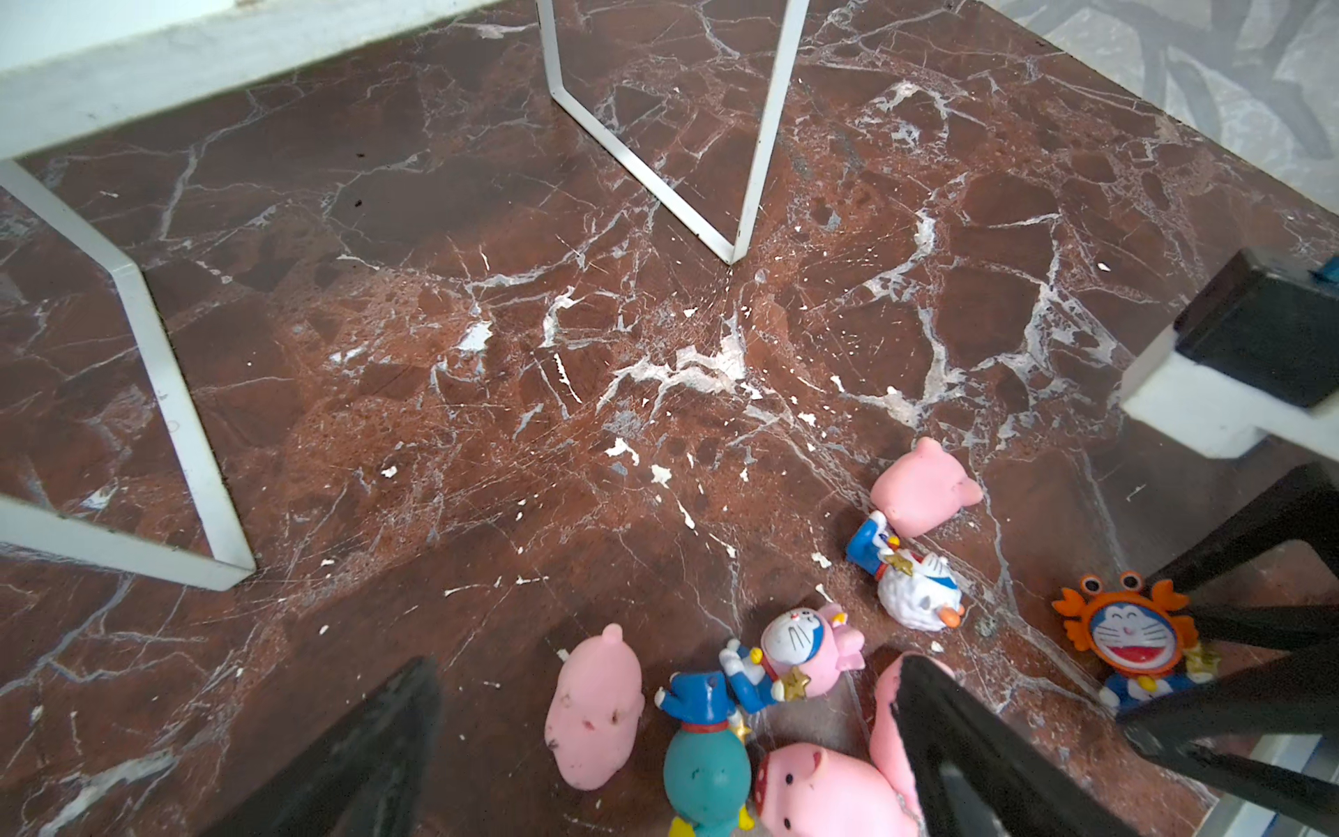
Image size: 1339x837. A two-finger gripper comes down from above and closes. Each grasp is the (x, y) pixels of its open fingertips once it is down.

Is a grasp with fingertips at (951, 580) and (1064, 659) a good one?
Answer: No

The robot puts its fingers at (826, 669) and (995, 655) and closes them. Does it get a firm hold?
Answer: No

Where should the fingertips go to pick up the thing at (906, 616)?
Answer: [[834, 501], [953, 559]]

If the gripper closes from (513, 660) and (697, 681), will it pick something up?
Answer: Yes

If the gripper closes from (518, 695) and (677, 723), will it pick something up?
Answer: Yes

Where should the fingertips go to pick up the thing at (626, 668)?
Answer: [[530, 691], [667, 716]]

